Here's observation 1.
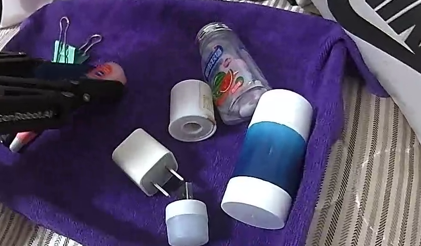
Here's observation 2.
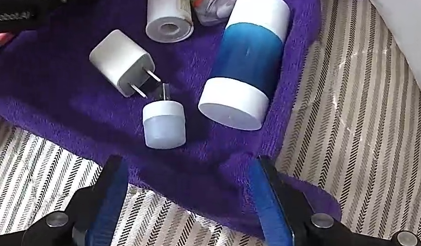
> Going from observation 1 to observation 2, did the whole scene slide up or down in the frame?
up
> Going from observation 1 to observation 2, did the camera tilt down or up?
down
